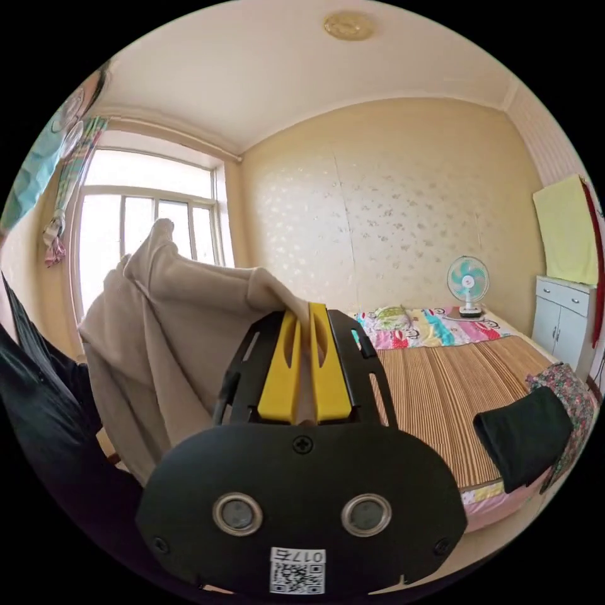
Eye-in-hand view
### Does the striped mat at [454, 390] sit beyond the 30 cm mark from the camera?
yep

